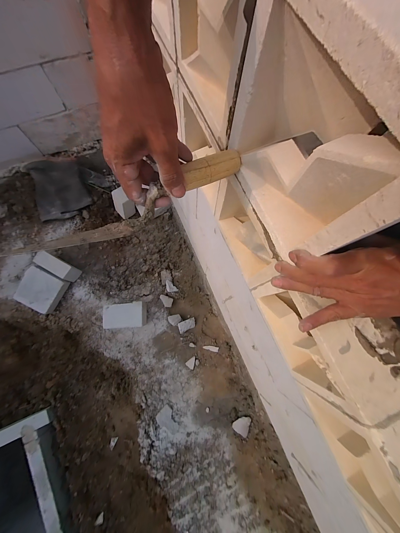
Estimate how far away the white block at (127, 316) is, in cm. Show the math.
Opposite edges: (102, 317), (146, 313)
True size ≈ 20.9 cm
Apparent size = √((146 − 102)² + (317 − 313)²) = 44 px
Focal length ≈ 200 px
Distance from the camera = focal length × true size ÷ apparent size = 200 × 20.9 ÷ 44 = 95.0 cm
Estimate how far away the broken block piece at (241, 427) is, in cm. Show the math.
Opposite edges: (244, 416), (244, 438)
True size ≈ 9.8 cm
Apparent size = 438 − 416 = 22 px
Distance from the camera = focal length × true size ÷ apparent size = 200 × 9.8 ÷ 22 = 89.1 cm
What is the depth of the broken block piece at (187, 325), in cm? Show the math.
Opposite edges: (178, 329), (195, 322)
True size ≈ 9.1 cm
Apparent size = √((195 − 178)² + (329 − 322)²) = 18 px
Distance from the camera = focal length × true size ÷ apparent size = 200 × 9.1 ÷ 18 = 101.1 cm
